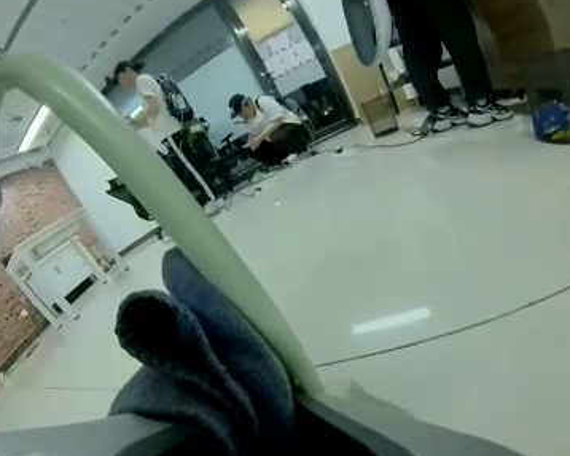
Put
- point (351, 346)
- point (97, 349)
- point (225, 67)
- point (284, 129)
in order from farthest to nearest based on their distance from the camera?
point (225, 67)
point (284, 129)
point (97, 349)
point (351, 346)

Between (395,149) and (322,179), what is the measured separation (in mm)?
389

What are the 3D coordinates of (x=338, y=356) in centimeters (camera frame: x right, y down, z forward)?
(7.0, 16.1, 27.4)

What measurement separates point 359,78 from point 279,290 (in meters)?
2.946

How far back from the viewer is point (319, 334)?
32.5 centimetres

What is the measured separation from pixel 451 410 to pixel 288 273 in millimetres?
405

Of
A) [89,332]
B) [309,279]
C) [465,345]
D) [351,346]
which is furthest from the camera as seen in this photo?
[89,332]

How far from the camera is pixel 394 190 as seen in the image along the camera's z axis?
680 millimetres

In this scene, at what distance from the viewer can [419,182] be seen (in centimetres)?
64.9

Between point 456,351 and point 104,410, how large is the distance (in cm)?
65.6

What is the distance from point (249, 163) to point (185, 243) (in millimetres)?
3811

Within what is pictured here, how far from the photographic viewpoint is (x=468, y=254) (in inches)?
12.70

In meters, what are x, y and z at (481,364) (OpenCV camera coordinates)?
(0.200, 0.126, 0.177)

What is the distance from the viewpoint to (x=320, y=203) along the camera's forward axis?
87.0 centimetres

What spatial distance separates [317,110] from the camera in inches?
124.35

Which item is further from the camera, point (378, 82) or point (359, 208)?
point (378, 82)

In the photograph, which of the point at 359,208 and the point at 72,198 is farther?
the point at 72,198

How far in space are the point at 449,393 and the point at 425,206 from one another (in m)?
0.431

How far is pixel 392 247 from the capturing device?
0.435m

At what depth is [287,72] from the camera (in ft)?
9.805

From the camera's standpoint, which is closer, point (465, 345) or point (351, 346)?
point (465, 345)

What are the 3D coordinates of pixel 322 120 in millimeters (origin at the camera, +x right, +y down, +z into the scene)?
(500, -1453, 3201)

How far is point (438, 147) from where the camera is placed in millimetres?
867
